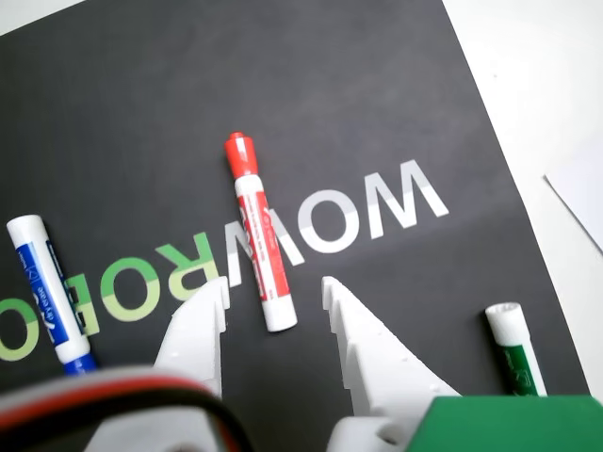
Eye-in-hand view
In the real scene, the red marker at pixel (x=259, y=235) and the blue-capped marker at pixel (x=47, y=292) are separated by 15.7 cm, point to point.
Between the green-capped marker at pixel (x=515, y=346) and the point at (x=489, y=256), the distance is 6.0 cm.
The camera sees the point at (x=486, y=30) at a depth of 19.0 cm.
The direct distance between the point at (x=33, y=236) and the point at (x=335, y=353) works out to 23.7 cm.
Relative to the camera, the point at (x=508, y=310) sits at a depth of 15.2 cm.
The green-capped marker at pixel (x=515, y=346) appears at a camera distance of 15.1 cm.
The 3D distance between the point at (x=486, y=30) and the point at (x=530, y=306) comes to 22.4 cm.
